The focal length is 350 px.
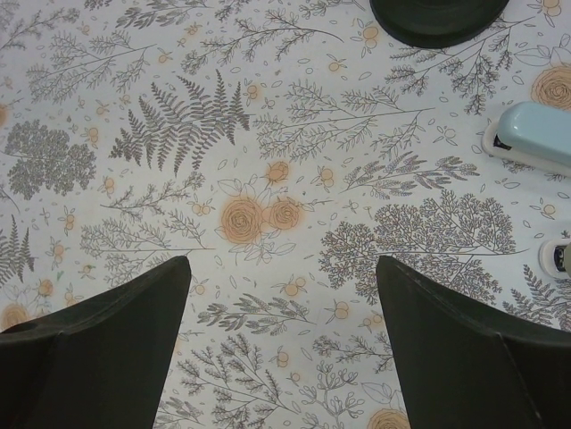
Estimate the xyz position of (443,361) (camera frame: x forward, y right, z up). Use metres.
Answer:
(0.086, 0.039, -0.035)

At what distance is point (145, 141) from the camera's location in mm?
356

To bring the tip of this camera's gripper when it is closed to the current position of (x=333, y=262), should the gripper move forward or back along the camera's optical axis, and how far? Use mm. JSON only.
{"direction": "forward", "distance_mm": 155}

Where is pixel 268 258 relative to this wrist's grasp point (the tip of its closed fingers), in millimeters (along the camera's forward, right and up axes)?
(169, -15, -17)

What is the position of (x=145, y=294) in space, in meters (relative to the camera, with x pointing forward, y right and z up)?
(0.102, -0.041, -0.022)

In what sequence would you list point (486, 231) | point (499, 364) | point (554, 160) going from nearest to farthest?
point (499, 364), point (554, 160), point (486, 231)

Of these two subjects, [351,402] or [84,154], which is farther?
[84,154]

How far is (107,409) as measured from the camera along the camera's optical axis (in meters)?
0.082

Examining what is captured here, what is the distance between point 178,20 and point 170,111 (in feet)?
0.311

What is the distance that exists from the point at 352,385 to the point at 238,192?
0.196 m

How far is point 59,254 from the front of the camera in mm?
375

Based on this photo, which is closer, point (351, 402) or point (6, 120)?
point (351, 402)

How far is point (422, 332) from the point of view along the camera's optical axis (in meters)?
0.099

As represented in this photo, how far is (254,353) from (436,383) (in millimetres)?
249

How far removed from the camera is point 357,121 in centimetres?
30.5

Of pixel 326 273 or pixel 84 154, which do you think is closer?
pixel 326 273

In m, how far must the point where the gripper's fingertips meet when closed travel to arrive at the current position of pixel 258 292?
0.178

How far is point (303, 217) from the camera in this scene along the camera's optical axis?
1.025ft

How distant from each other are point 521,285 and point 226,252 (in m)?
0.246

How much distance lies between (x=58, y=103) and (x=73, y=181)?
92mm

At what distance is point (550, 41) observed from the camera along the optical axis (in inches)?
10.71

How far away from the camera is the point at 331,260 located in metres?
0.304

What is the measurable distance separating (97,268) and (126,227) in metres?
0.054

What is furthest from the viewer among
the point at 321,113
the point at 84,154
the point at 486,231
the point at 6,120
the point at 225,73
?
the point at 6,120

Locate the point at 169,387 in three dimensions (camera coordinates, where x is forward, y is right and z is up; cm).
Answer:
(33.6, -11.3, -16.3)

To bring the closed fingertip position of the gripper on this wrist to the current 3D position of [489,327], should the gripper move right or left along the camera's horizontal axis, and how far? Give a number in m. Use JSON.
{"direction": "right", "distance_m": 0.045}

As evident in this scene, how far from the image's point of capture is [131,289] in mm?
102
